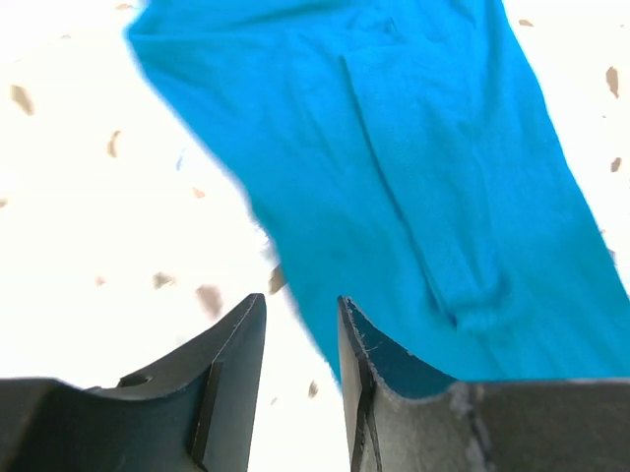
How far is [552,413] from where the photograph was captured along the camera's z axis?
0.03 metres

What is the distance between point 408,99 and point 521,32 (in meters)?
0.10

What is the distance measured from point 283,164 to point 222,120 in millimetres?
41

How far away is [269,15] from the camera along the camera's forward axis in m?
0.22

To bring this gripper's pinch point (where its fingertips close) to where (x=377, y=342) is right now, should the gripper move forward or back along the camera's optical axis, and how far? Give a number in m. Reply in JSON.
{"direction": "back", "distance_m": 0.053}

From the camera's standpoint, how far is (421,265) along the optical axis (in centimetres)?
23.4

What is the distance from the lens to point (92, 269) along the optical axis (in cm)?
19.7

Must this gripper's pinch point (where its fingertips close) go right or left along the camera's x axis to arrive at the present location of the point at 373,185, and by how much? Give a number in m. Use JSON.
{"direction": "right", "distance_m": 0.039}

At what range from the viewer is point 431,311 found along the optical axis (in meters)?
0.24

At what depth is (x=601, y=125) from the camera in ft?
0.89

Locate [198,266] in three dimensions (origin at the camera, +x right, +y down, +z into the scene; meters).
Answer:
(-0.067, 0.015, 0.209)

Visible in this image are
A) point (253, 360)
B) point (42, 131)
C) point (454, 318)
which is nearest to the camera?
point (253, 360)

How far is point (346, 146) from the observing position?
22.6 centimetres

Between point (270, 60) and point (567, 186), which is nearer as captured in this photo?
point (270, 60)

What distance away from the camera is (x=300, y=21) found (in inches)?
8.74

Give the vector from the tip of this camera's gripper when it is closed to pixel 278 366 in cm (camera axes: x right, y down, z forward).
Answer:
(-1.6, 4.8, 6.9)

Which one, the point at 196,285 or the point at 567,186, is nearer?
the point at 196,285

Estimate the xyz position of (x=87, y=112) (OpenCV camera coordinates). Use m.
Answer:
(-0.122, -0.066, 0.198)

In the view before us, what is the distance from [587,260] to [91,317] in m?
0.31

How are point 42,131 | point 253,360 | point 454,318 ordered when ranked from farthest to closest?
point 454,318 → point 42,131 → point 253,360

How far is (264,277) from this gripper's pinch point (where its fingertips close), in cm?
7.2

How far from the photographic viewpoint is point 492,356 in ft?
0.80

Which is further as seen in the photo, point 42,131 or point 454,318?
point 454,318

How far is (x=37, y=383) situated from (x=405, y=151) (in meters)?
0.22

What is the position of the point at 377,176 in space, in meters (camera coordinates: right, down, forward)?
(0.034, -0.037, 0.230)

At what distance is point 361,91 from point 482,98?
8.3 cm

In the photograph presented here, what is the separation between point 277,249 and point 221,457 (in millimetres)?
144
